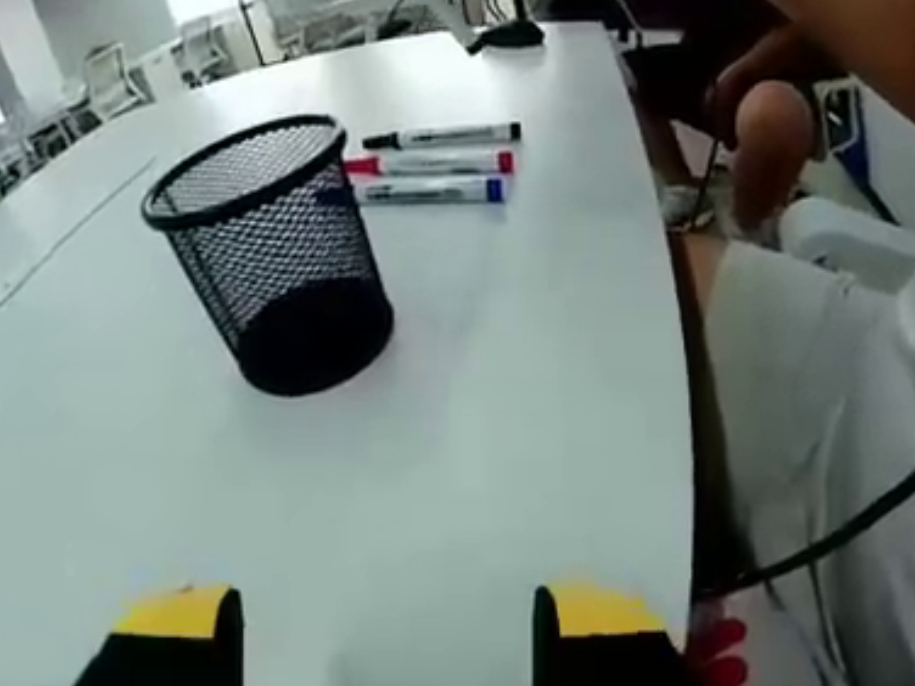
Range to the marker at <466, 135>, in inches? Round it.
15 in
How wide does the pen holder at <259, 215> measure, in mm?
72 mm
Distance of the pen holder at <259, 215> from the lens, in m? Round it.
0.17 m
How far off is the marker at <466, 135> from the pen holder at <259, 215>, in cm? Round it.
26 cm
